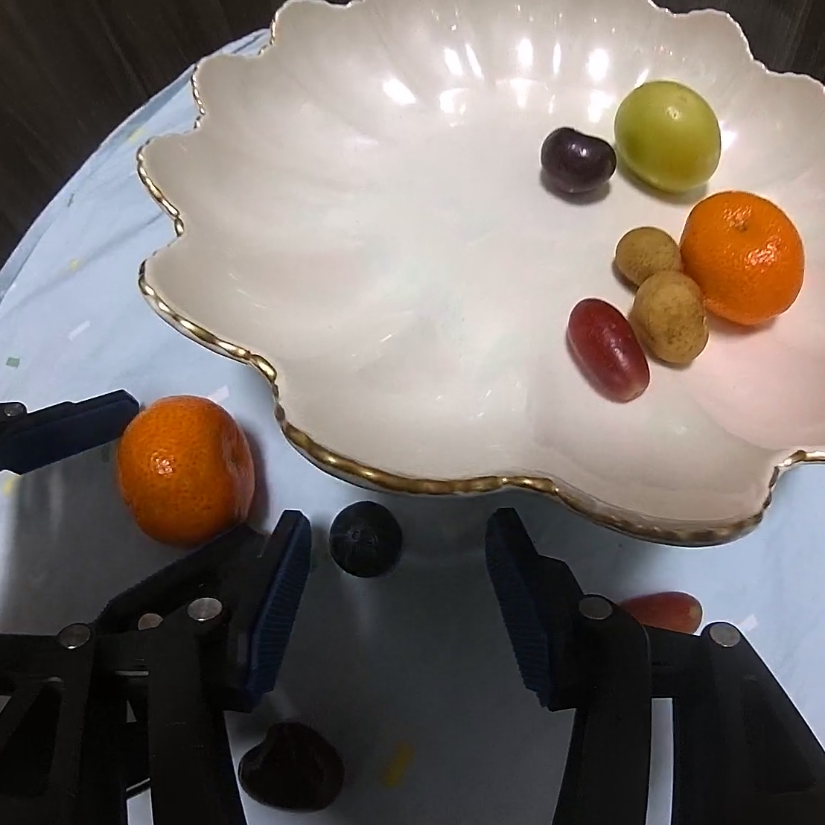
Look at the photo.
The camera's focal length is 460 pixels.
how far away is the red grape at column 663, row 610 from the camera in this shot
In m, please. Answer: 0.099 metres
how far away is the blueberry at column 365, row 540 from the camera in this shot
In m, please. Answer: 0.122 metres
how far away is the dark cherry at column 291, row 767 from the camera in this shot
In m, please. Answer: 0.089 metres
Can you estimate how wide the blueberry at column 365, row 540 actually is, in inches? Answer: 0.8 inches
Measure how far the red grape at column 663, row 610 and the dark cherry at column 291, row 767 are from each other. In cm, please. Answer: 10.7 centimetres
